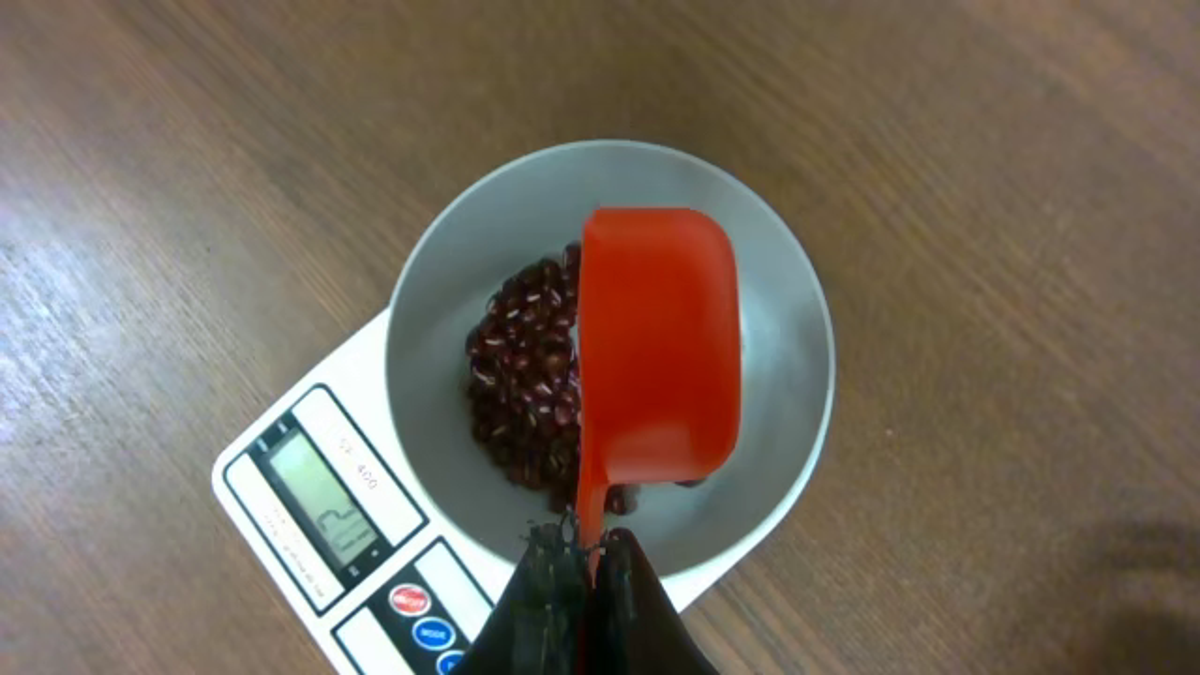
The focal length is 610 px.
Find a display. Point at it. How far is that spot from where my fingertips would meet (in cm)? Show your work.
Where the fingertips would meet: pixel (593, 560), depth ≈ 9.5 cm
Display: pixel (334, 516), depth ≈ 22.3 cm
Ahead = object depth − fingertip depth = 22.3 − 9.5 = 12.8 cm
Right of the fingertips ≈ -9.6 cm
Down from the fingertips ≈ 3.1 cm
Distance = √(ahead² + right² + down²) = √(12.8² + (-9.6)² + 3.1²) = 16.3 cm
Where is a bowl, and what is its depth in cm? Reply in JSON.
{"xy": [518, 214], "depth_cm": 18.6}
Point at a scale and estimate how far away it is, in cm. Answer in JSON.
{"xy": [389, 582], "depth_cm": 21.8}
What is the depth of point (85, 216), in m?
0.271
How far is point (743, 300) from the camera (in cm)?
19.3
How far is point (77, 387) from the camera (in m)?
0.256
